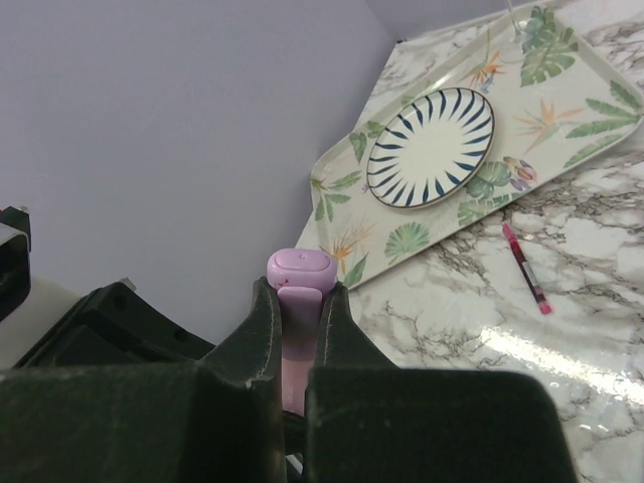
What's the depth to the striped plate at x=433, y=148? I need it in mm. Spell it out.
five hundred seventy-four millimetres
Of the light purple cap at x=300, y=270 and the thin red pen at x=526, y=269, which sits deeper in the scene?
the thin red pen
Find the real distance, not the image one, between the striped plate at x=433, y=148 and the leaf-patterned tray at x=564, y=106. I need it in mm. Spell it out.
one hundred sixty-eight millimetres
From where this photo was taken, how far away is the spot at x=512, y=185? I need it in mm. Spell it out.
four hundred seventy-four millimetres
